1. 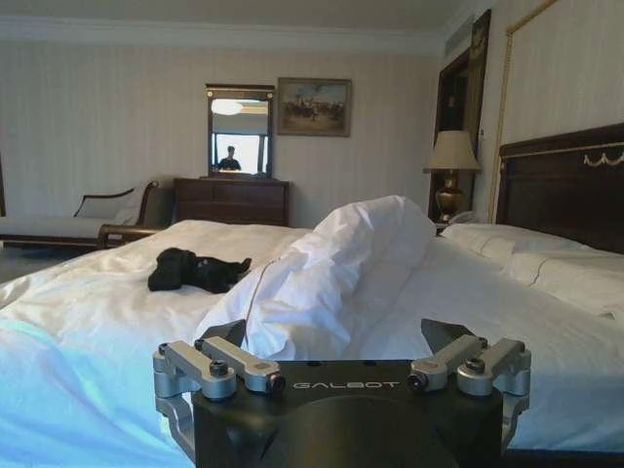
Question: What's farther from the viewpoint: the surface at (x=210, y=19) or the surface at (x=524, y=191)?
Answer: surface at (x=210, y=19)

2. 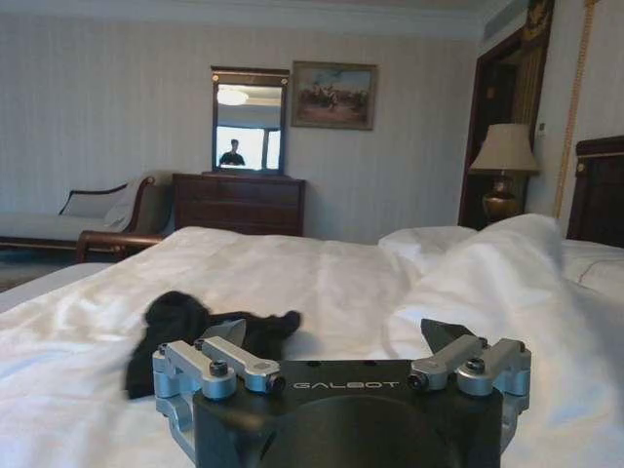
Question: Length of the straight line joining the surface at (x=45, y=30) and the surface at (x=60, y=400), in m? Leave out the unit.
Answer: 4.39

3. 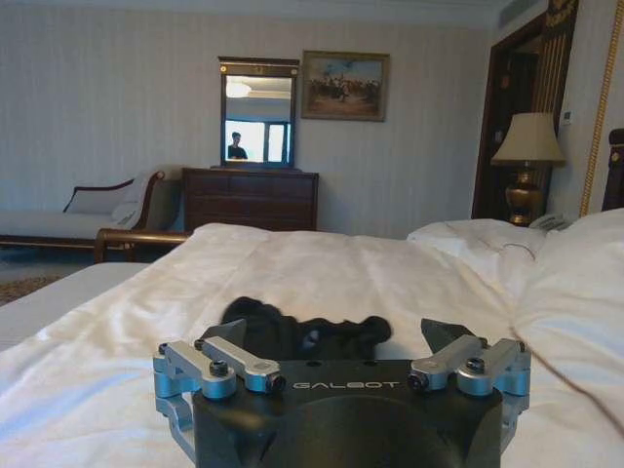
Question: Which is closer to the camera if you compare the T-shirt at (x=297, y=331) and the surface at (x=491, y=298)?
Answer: T-shirt at (x=297, y=331)

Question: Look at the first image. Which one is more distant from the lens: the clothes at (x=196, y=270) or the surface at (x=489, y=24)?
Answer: surface at (x=489, y=24)

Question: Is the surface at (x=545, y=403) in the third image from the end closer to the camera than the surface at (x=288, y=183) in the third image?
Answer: yes

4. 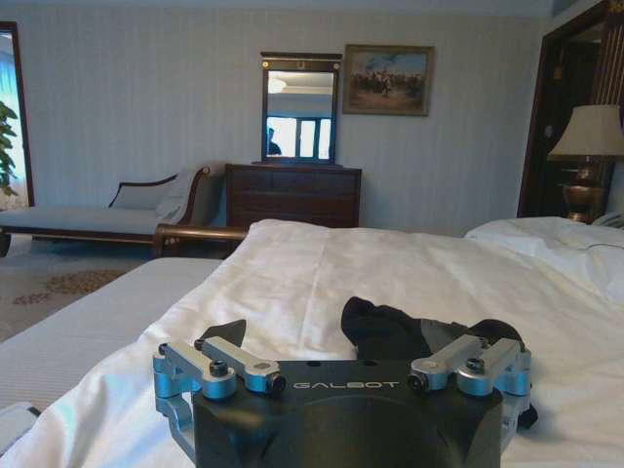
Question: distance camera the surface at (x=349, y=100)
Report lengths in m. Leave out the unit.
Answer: 3.59

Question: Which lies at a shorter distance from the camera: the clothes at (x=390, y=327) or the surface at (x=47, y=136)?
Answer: clothes at (x=390, y=327)

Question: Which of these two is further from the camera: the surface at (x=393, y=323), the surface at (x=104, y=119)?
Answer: surface at (x=104, y=119)

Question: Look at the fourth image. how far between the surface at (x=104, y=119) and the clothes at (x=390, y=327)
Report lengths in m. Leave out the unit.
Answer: 4.04

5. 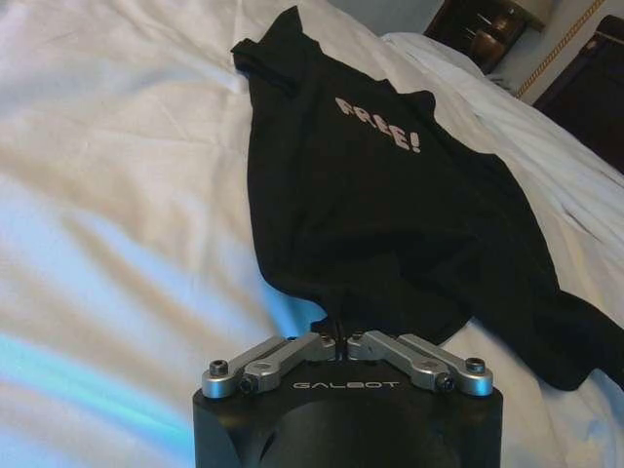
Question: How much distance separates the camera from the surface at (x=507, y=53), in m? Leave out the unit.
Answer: 2.58

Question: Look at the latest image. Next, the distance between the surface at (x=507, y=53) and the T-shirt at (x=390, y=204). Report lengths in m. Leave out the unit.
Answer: 2.81

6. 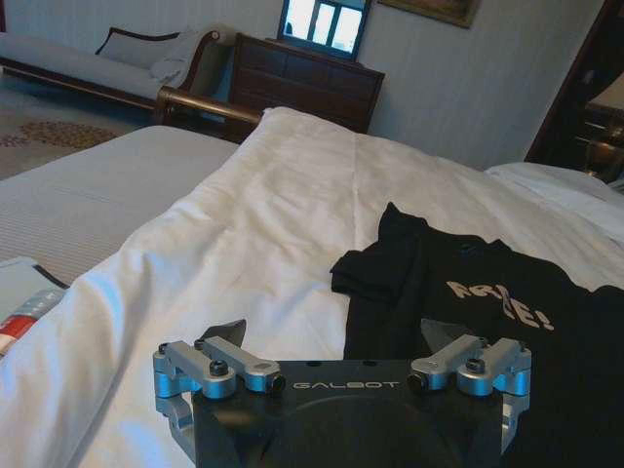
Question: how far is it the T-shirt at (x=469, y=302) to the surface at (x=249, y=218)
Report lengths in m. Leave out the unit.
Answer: 0.33

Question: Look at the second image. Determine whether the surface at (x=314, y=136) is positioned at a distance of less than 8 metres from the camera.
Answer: yes

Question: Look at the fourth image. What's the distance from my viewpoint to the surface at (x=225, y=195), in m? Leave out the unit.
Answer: 3.54

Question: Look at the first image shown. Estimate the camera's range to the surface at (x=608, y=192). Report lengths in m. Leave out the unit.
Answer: 1.65

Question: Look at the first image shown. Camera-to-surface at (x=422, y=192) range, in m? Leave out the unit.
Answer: 4.35

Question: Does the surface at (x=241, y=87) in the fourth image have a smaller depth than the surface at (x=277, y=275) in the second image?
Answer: no

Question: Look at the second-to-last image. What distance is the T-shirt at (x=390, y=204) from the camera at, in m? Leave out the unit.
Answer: 0.37

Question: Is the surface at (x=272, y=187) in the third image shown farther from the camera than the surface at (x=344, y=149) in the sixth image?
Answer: yes

